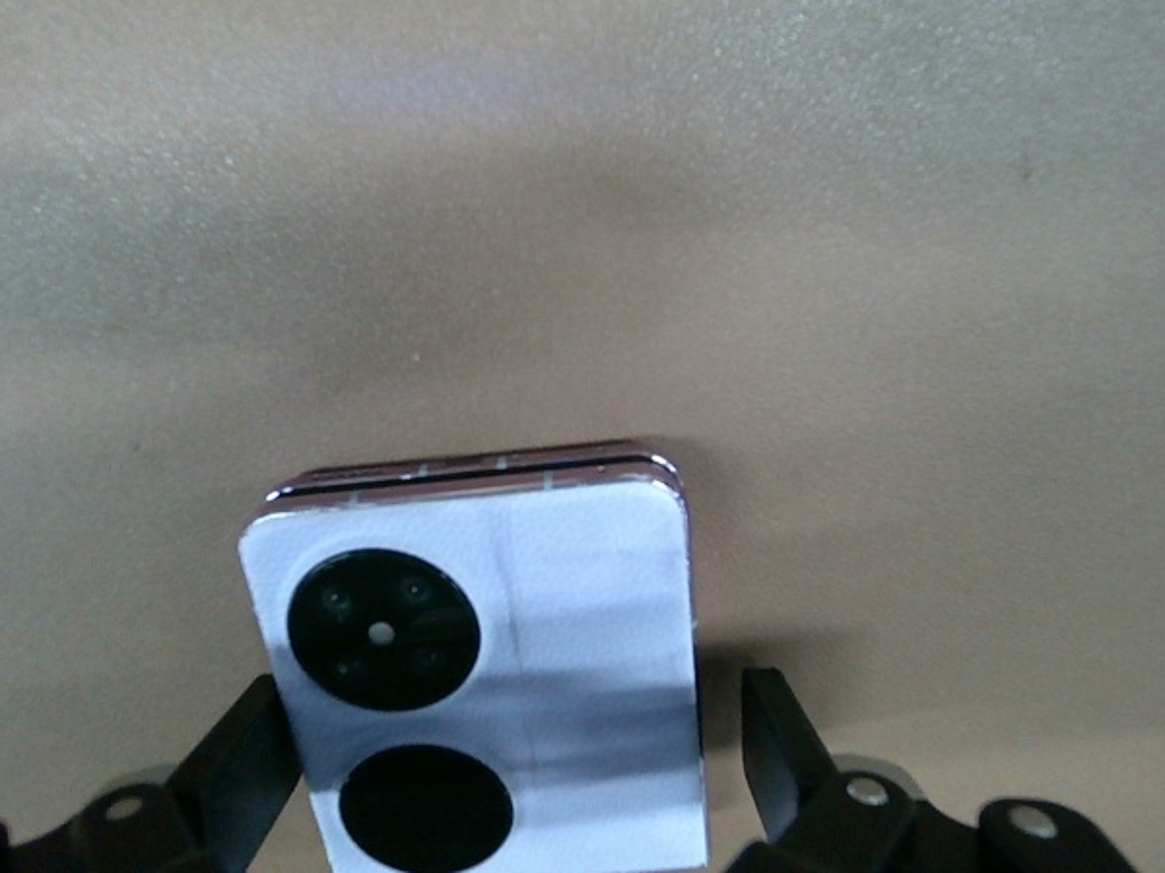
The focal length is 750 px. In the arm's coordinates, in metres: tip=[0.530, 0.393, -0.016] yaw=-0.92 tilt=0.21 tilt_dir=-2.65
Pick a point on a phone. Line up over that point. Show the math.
Phone: at (492, 687)
Going straight down, the gripper lands at: (522, 683)
Offset right in the picture ~ -0.002 m
Offset up in the picture ~ 0.024 m
Picture right, in the arm's axes = (cos(yaw), sin(yaw)) = (cos(-0.92), sin(-0.92)) = (0.606, -0.796)
Picture up, in the arm's axes = (-sin(yaw), cos(yaw)) = (0.796, 0.606)
Move = offset right * picture right + offset up * picture up = -0.002 * (0.606, -0.796) + 0.024 * (0.796, 0.606) = (0.018, 0.016) m
New position = tip + move = (0.530, 0.393) + (0.018, 0.016) = (0.548, 0.409) m
Length of the move = sqrt(0.018**2 + 0.016**2) = 0.024 m
Lined up already (within 0.02 m)? 0.024 >= 0.02, so no
